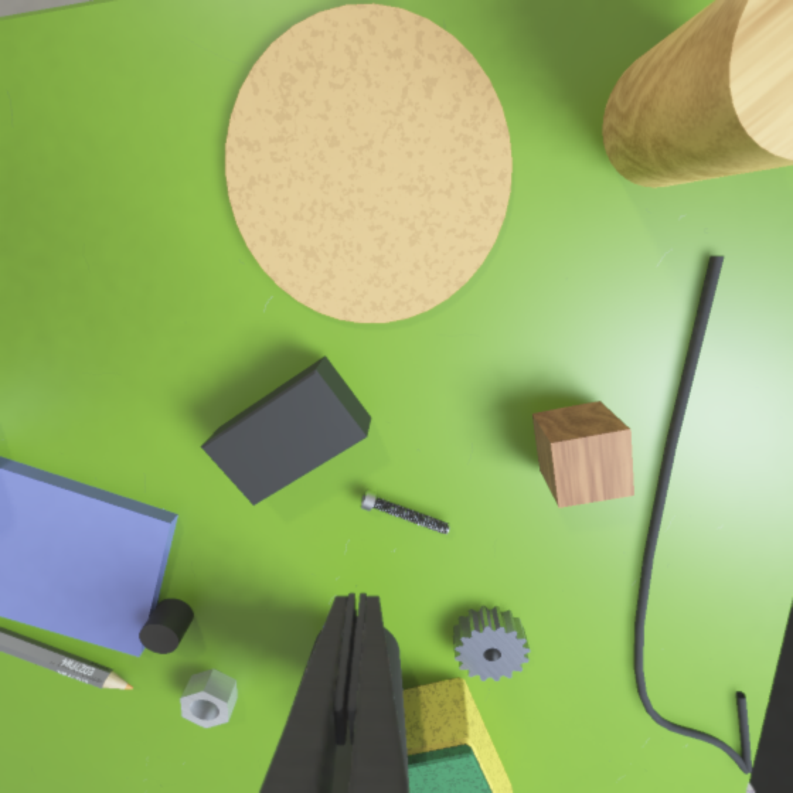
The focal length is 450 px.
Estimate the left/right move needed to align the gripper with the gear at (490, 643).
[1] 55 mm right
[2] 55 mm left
[1]
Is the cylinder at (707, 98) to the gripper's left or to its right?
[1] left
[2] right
[2]
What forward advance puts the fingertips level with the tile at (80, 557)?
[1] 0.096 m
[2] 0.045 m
[1]
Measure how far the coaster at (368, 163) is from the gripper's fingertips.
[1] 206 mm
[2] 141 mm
[2]
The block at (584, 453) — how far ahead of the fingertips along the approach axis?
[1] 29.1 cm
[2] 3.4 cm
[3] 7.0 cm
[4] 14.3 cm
[3]
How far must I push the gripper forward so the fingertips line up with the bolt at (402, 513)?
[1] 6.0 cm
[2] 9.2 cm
[2]
